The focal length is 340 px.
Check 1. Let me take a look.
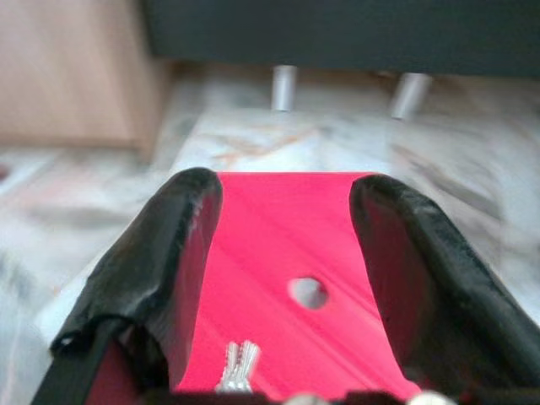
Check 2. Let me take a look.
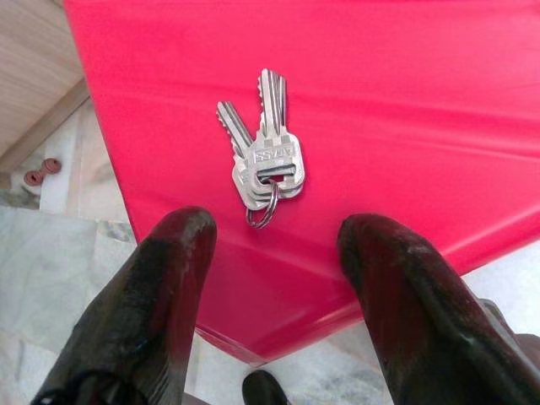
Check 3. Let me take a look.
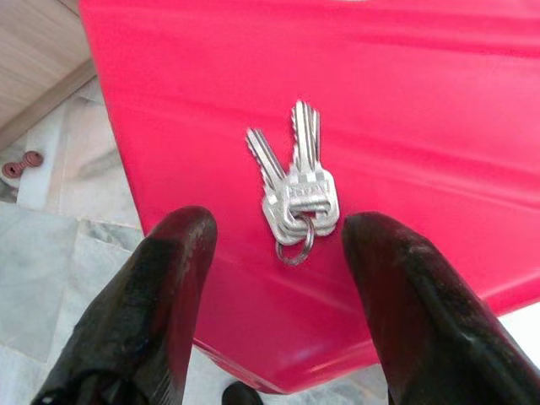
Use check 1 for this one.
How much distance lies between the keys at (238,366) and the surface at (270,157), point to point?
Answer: 75.8 cm
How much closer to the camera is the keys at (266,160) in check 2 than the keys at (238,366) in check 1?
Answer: 10.4 cm
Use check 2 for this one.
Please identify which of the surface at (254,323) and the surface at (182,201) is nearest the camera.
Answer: The surface at (254,323)
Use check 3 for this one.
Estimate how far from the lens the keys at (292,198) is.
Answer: 11.6 cm
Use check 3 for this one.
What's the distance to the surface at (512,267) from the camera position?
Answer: 9.7 cm
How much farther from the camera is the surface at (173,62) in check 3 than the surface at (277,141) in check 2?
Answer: 4.0 cm
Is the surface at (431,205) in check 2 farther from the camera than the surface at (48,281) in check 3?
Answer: Nope
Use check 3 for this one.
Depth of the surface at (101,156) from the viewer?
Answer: 76.7 cm
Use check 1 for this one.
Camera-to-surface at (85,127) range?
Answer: 80.3 cm
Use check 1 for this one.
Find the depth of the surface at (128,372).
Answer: 6.2 cm
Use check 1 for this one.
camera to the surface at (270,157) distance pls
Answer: 94.7 cm
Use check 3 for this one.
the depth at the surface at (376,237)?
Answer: 8.2 cm
